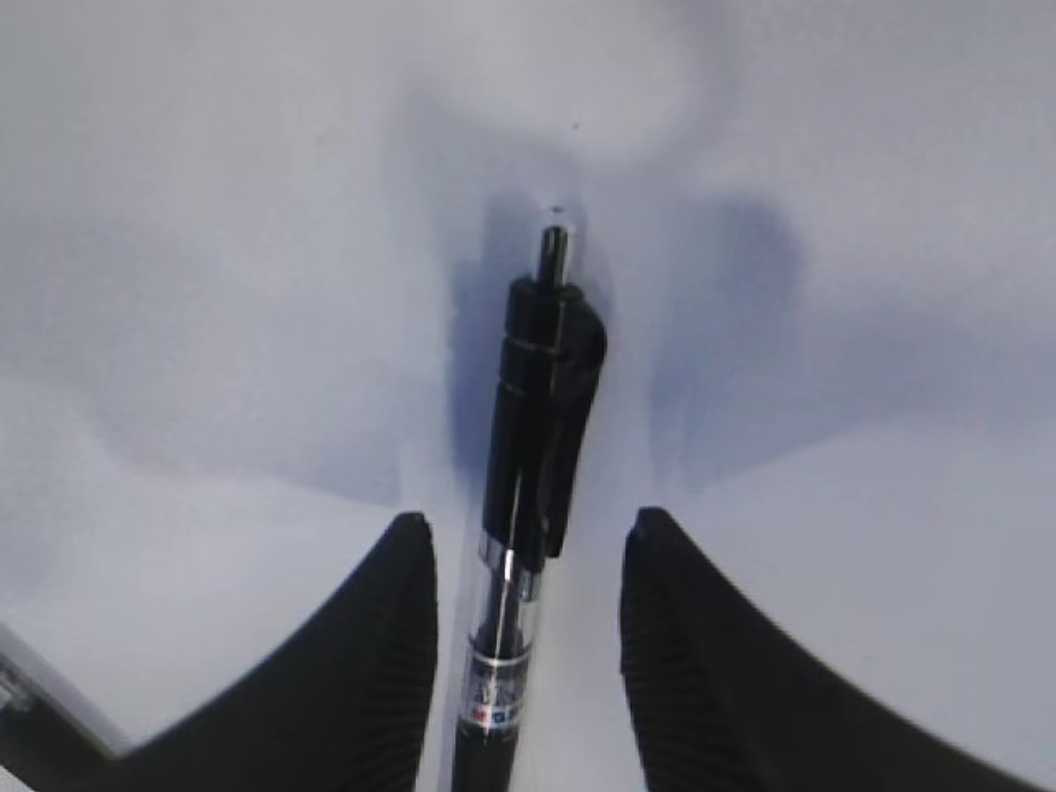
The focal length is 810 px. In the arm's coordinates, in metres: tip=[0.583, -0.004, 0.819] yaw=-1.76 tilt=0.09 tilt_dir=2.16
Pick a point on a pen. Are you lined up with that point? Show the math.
Pen: pixel (525, 546)
Going straight down, the gripper lands at: (525, 494)
Offset right in the picture: about 0.000 m
Offset up in the picture: about -0.010 m
Picture right, in the arm's axes = (cos(yaw), sin(yaw)) = (cos(-1.76), sin(-1.76)) = (-0.188, -0.982)
Picture up, in the arm's axes = (-sin(yaw), cos(yaw)) = (0.982, -0.188)
Move = offset right * picture right + offset up * picture up = 0.000 * (-0.188, -0.982) + (-0.010) * (0.982, -0.188) = (-0.010, 0.002) m
New position = tip + move = (0.583, -0.004) + (-0.010, 0.002) = (0.573, -0.002) m
Distance to move = sqrt((-0.010)^2 + 0.002^2) = 0.010 m
Lined up (within 0.02 m)? 0.010 < 0.02, so yes
